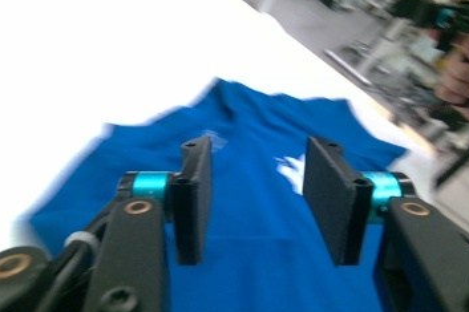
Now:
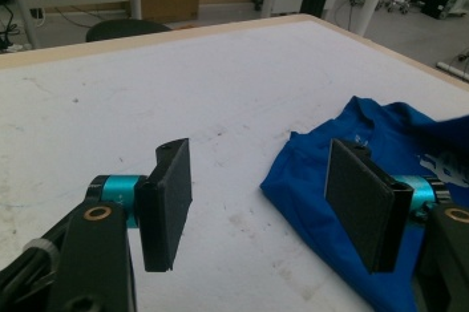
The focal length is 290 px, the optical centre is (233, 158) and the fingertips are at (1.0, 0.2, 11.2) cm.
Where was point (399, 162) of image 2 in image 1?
[256, 166]
